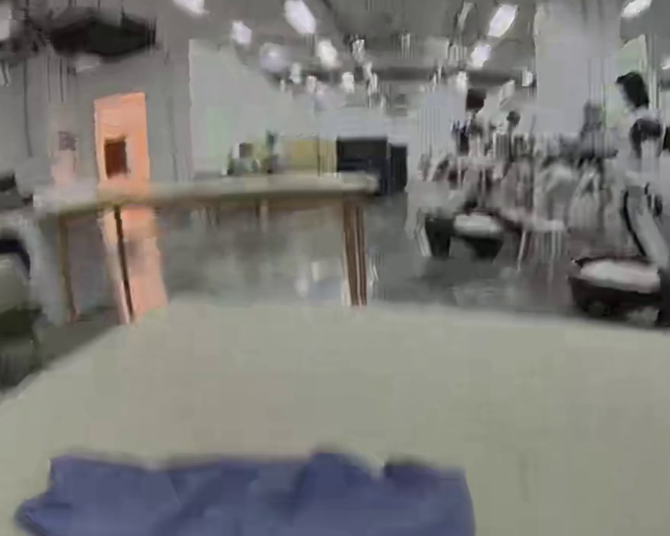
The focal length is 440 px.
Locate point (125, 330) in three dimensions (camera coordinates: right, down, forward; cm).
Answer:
(-51.6, 13.9, 99.2)

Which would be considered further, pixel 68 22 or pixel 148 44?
pixel 148 44

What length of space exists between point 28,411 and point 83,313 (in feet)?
6.341

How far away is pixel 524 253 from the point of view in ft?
12.696

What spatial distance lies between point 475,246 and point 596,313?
1.504 m

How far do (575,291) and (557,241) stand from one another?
725 mm

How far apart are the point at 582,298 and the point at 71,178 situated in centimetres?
756.1

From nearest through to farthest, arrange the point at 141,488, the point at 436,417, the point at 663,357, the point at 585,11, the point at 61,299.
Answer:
the point at 141,488 → the point at 436,417 → the point at 663,357 → the point at 61,299 → the point at 585,11

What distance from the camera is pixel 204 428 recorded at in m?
0.568

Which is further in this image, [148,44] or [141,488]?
[148,44]

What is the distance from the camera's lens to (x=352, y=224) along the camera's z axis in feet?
6.122

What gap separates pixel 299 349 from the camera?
0.846 metres

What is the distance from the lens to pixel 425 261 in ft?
12.430

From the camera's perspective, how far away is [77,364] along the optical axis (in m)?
0.799

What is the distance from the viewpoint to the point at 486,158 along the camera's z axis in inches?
140.62

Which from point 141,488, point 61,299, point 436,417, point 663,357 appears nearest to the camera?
point 141,488

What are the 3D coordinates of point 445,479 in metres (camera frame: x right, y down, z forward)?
(0.133, 0.242, 0.457)

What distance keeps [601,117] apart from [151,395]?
19.879 feet

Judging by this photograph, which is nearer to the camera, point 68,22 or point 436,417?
point 436,417

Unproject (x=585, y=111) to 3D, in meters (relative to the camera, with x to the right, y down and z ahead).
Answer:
(3.217, -2.178, 4.971)

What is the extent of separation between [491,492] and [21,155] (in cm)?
823.0

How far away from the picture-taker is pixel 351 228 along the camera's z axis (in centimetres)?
187.5

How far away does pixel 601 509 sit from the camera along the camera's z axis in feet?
1.262
